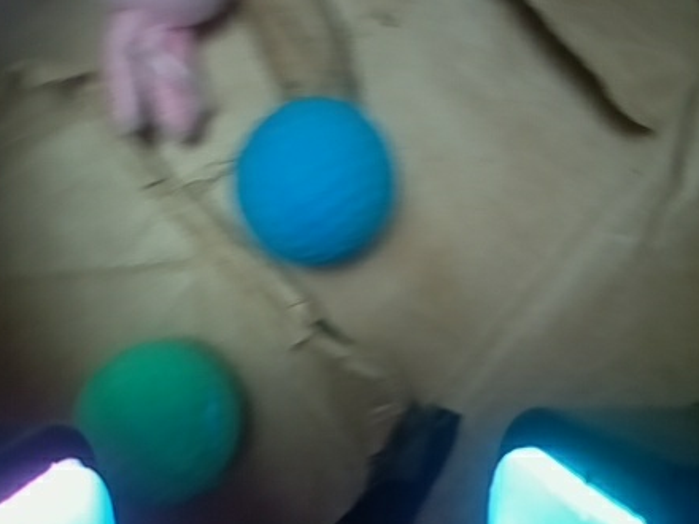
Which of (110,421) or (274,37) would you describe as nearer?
(110,421)

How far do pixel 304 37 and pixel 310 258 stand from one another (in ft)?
0.18

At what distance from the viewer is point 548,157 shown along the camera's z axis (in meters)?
0.15

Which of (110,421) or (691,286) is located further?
(691,286)

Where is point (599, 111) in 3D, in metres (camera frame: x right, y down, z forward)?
(0.070, -0.042, 0.152)

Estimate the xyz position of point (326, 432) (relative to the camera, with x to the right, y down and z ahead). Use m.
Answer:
(-0.006, 0.045, 0.138)

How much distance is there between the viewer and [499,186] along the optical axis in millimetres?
148

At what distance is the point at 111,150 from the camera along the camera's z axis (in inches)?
5.15

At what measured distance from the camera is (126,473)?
0.342ft

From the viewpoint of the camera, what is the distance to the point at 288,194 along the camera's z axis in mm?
114

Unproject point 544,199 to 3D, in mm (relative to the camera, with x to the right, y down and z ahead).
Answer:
(54, -17, 150)

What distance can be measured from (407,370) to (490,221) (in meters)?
0.05

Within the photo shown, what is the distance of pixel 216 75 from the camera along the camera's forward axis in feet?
0.45

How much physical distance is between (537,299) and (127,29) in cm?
12.7

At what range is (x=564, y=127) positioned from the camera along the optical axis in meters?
0.15

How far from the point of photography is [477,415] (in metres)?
0.15

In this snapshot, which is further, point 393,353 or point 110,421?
point 393,353

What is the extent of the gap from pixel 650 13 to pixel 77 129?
0.525ft

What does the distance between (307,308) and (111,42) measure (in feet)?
0.27

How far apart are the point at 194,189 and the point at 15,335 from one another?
0.203 ft

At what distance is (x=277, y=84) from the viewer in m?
0.14
